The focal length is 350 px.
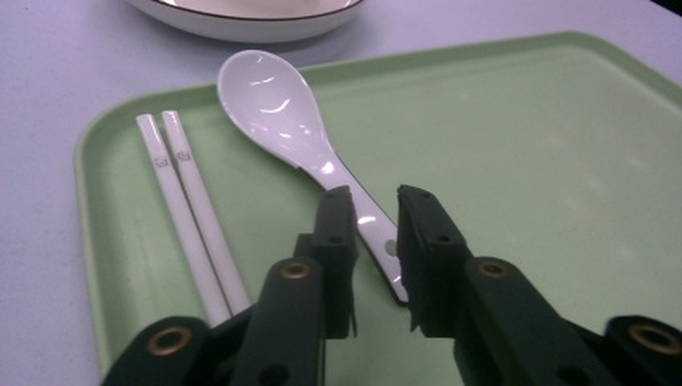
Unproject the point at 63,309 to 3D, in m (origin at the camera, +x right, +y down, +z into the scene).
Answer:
(-0.087, 0.037, 0.109)

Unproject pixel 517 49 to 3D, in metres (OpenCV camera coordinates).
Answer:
(0.135, -0.109, 0.263)

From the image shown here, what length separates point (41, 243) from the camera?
12.0 cm

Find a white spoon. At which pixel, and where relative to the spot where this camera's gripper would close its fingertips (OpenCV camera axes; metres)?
[287,113], offset (-0.035, -0.043, 0.047)

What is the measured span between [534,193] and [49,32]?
0.892ft

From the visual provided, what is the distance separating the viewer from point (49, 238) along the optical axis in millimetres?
121

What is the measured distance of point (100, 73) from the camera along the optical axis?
0.18 m

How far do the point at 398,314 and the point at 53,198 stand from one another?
13.6cm

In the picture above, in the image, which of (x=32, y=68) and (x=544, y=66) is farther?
(x=544, y=66)

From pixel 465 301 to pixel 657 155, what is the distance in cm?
23.4

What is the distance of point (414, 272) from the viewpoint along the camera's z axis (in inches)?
3.20

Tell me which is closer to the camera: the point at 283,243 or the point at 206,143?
the point at 283,243

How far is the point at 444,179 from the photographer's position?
0.554ft

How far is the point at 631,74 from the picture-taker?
0.28 m

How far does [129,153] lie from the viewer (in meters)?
0.14

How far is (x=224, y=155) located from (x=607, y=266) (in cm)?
17.8

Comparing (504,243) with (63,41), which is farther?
(63,41)

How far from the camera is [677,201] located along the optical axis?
19.3 cm
